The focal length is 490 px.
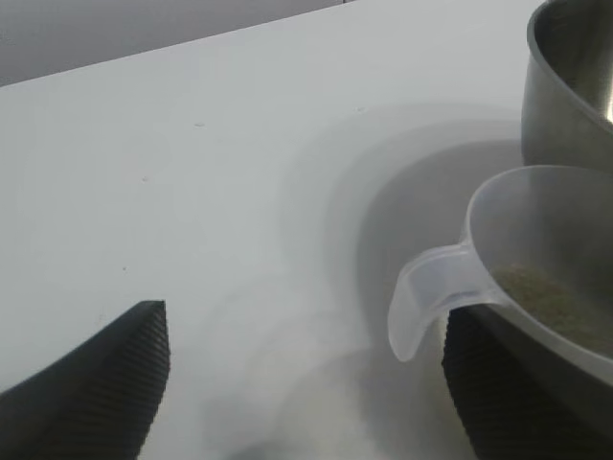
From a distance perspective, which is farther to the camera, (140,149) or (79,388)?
(140,149)

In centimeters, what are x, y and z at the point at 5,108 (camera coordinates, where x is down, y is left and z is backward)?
(-6.9, 19.3, -31.0)

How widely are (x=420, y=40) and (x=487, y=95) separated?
8.8 centimetres

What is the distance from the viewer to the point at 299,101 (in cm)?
33.9

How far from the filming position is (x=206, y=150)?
0.29 m

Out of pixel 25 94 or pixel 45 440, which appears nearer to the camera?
pixel 45 440

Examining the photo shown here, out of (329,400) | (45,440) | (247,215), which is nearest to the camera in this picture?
(45,440)

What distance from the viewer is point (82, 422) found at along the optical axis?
0.259 ft

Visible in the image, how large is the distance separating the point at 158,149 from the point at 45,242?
0.09 m

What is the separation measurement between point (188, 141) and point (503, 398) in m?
0.25

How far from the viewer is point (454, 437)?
0.622ft

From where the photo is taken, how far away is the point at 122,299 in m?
0.22

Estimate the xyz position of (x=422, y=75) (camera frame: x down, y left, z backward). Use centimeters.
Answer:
(-10.7, -8.3, -36.8)

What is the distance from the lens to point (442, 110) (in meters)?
0.34

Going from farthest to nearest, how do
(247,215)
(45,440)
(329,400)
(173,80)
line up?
(173,80), (247,215), (329,400), (45,440)

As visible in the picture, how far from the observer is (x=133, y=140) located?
29.6cm

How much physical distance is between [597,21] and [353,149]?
0.474ft

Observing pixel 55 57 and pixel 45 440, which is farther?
pixel 55 57

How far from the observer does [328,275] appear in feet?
0.78

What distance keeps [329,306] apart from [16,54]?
12.44 inches

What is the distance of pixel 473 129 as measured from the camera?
32.3cm

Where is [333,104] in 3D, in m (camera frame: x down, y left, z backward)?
(-0.078, -0.015, -0.337)

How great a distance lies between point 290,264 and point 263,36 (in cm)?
23.0
